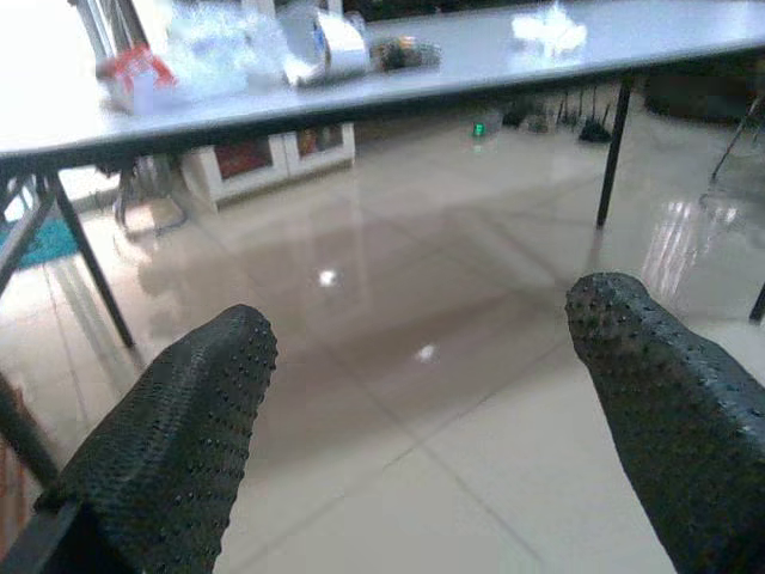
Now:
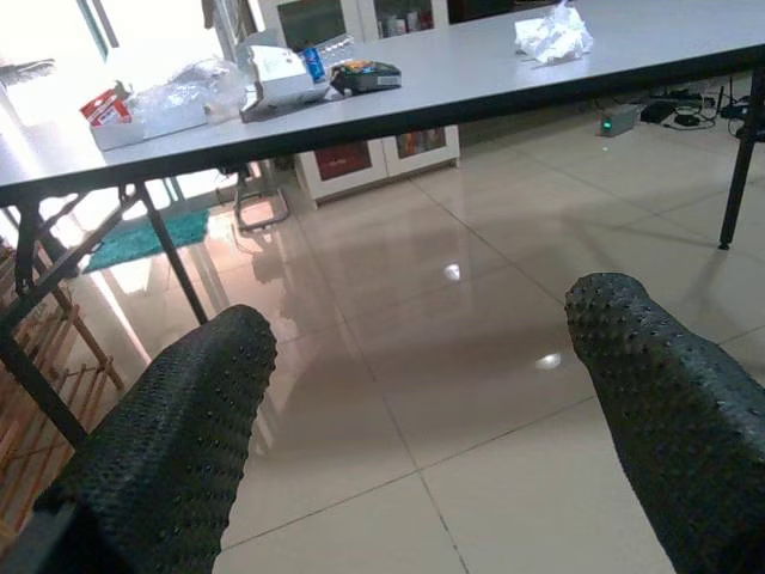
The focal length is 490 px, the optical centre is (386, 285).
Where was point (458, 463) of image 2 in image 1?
[455, 427]
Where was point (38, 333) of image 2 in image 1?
out of view
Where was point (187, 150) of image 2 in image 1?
[265, 112]
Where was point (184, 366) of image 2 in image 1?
on the gripper
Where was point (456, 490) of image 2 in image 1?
[461, 451]
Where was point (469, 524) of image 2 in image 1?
[483, 477]
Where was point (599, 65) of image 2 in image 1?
[603, 57]
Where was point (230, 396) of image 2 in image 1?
on the gripper
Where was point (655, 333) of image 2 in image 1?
on the gripper
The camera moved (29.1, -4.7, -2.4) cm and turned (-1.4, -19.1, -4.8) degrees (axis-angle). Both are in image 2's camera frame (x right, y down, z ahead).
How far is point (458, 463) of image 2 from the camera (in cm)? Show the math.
In image 1: (455, 427)
Lens distortion: small
Without the rotation = (455, 427) rotated by (1.4, 19.1, 4.8) degrees = (622, 442)
Disparity in x = 622 − 458 = 164 px
Pixels from centre = 622 − 386 = 236 px
Depth = (focal length × move right − pixels from centre × move ahead) ÷ disparity = (490 × 29.1 − 236 × (-2.4)) ÷ 164 = (14259 − (-566.4)) ÷ 164 = 14825.4 ÷ 164 = 90.4 cm
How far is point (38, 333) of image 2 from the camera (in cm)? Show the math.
In image 1: out of view, so can't triangulate
Depth ≈ 107.2 cm
